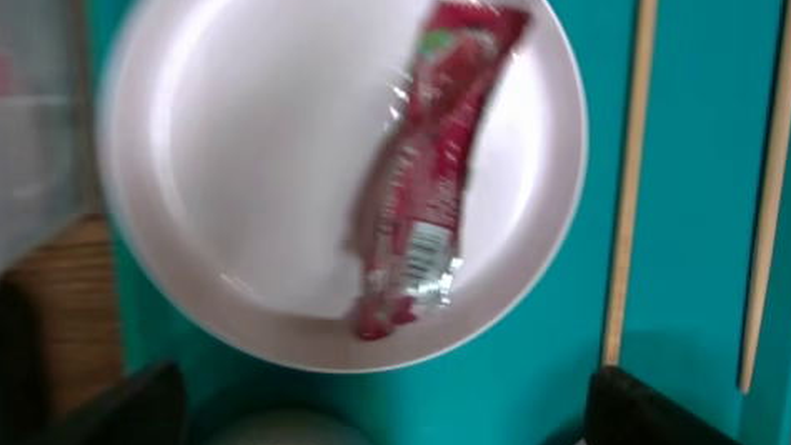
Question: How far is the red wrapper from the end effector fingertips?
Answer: 5.4 inches

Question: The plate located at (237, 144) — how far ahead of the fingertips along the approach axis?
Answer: 5.4 inches

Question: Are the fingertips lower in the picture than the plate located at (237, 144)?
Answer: Yes

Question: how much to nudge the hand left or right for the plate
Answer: Left: 2.4 inches

